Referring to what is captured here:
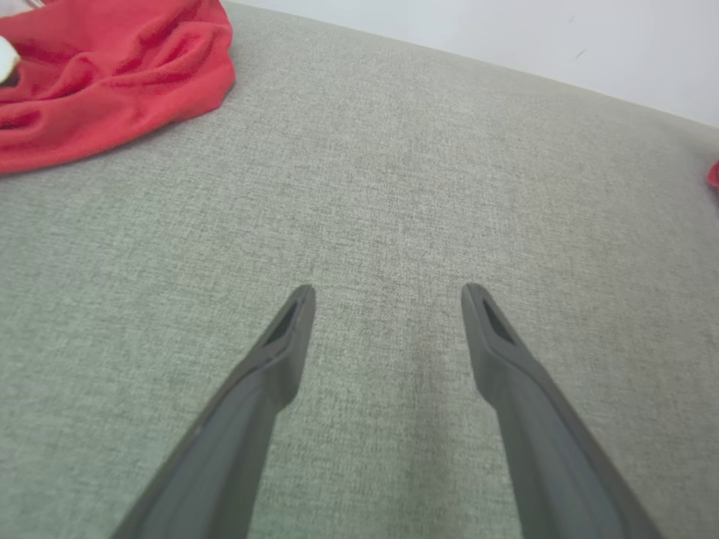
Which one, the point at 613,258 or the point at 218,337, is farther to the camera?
the point at 613,258

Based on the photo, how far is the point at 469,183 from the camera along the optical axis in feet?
0.641

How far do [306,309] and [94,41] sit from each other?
20.8 cm

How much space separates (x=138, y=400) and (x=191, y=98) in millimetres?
155

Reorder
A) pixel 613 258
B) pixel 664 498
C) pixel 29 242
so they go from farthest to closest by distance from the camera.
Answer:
pixel 613 258 > pixel 29 242 > pixel 664 498

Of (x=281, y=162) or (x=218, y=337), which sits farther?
(x=281, y=162)

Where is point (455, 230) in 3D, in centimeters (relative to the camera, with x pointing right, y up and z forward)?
(4.7, 1.9, 17.3)

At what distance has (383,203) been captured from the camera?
0.584 feet

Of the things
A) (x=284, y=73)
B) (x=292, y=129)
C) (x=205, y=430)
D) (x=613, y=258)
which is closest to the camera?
(x=205, y=430)

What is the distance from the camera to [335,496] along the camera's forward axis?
0.355ft

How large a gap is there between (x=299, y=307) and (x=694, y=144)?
0.388m

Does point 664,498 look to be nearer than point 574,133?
Yes

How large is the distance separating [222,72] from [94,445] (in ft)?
0.653

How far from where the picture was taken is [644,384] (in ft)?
0.454

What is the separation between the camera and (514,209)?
7.40 inches

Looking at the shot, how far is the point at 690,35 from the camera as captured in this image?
48.8cm

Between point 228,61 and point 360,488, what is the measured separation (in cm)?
23.8

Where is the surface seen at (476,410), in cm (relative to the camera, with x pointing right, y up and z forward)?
(4.2, -5.1, 12.6)

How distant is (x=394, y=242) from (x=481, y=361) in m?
0.087

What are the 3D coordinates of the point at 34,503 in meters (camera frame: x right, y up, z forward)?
(-0.092, -0.066, 0.100)

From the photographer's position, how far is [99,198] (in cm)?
16.0

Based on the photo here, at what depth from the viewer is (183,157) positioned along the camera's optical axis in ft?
0.593

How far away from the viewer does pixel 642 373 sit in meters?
0.141
